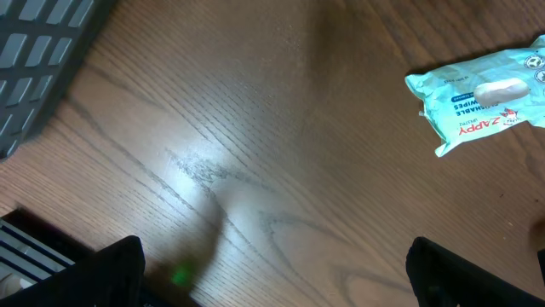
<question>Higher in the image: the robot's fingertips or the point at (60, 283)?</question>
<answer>the robot's fingertips</answer>
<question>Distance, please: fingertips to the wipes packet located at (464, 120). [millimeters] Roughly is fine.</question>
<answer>226</answer>
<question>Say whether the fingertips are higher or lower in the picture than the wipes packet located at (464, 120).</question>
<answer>lower</answer>
